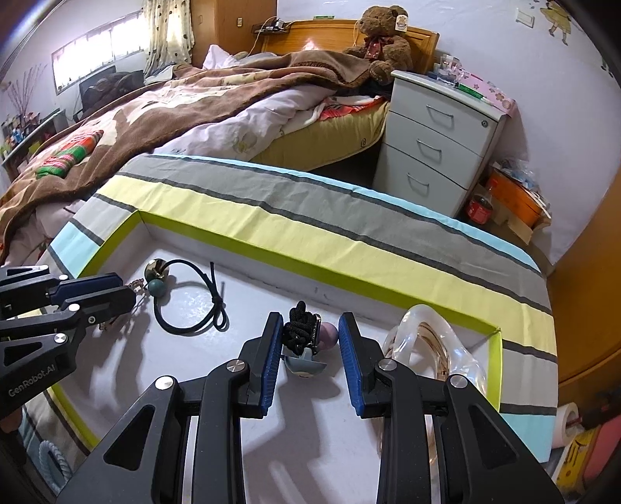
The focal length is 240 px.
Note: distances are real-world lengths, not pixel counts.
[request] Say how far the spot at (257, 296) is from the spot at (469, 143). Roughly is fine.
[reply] Roughly 79 cm.
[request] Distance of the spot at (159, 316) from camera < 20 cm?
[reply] Yep.
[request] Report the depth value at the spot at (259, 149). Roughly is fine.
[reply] Roughly 53 cm.
